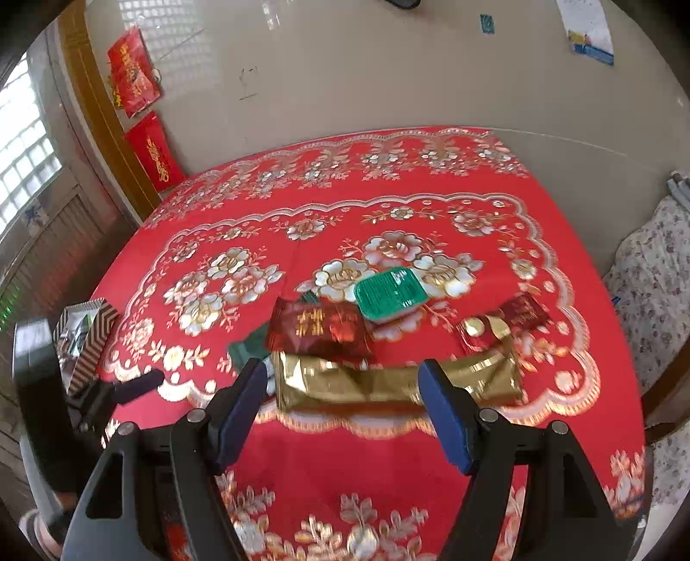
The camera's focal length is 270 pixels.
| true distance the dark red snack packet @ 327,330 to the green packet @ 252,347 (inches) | 2.8 |
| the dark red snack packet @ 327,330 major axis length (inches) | 2.9 |
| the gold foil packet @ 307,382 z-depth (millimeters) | 167 |
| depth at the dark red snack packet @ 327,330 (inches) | 7.3 |
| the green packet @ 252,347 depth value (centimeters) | 21.1 |
